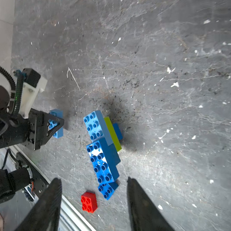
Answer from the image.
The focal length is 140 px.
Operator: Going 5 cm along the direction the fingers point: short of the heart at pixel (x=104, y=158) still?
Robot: yep
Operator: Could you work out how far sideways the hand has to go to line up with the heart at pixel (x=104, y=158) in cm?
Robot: 1.3 to the right
